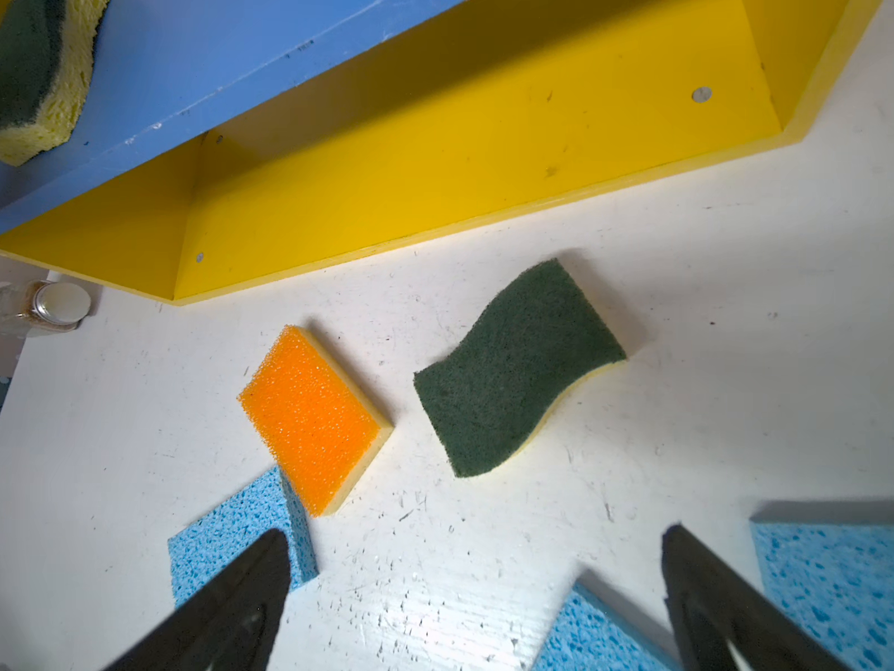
(1) Need to know: does aligning with the orange-topped sponge at [318, 423] require a leftward move of the jaws? Answer yes or no.
Solution: Yes.
(2) How far is it, along the gripper's heading, from the fingertips to the blue board at [191, 59]? (Unit: millimeters) Just the number.
Solution: 147
(3) How far do you have to raise or lower the gripper, in its own frame, to point straight at the green-topped sponge at [31, 87]? (Unit: millimeters)
Solution: up: 105
(4) Before grasping the blue board at [191, 59], does the gripper need to go left? Answer yes or no.
Solution: Yes.
(5) Figure out the distance from the fingertips to the dark green wavy-edged sponge at [538, 341]. (Unit: millimeters) Just the number.
Solution: 125
(6) How big is the sideways gap from the hand to the green-topped sponge at [31, 87], and which way? (Unit: millimeters)
Solution: left: 228
(7) Along the approach vector, what's the offset from the TCP to the green-topped sponge at [31, 87]? (Unit: millimeters) Just the number.
Solution: 168
